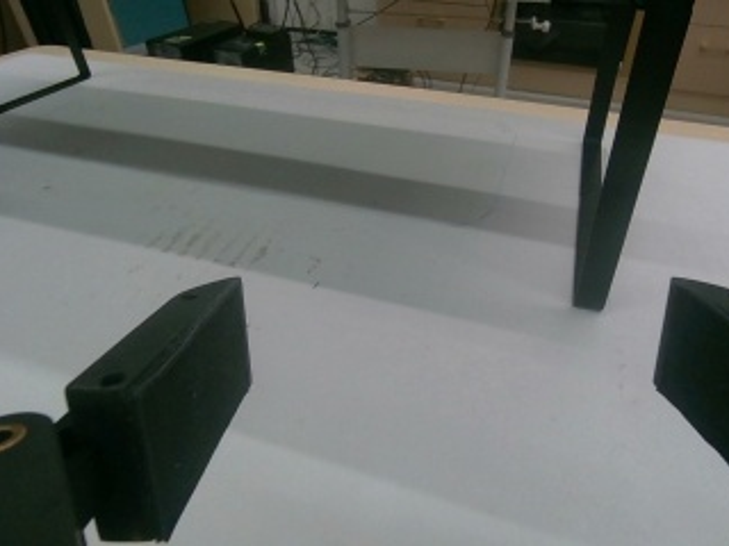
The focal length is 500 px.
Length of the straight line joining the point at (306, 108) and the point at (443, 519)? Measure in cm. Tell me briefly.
36.8 cm or so.
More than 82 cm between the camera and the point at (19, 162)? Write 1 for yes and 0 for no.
0
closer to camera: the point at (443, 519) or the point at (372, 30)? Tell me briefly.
The point at (443, 519).
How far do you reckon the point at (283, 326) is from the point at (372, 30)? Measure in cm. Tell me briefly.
Roughly 181.1 cm.
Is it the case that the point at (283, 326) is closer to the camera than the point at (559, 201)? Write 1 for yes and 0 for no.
1
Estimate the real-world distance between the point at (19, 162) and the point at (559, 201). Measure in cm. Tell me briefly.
35.9 cm or so.
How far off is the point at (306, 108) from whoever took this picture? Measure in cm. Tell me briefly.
It's 43.5 cm away.
